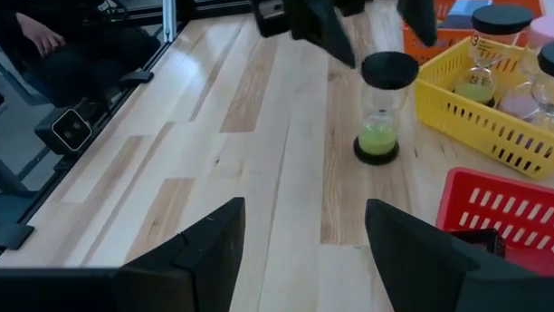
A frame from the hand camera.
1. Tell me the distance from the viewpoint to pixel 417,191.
~26.8 centimeters.
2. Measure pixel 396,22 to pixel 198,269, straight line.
~56.8 centimeters.
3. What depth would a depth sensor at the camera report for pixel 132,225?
~29.4 centimeters.
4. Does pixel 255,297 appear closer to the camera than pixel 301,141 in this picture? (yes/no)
Yes.
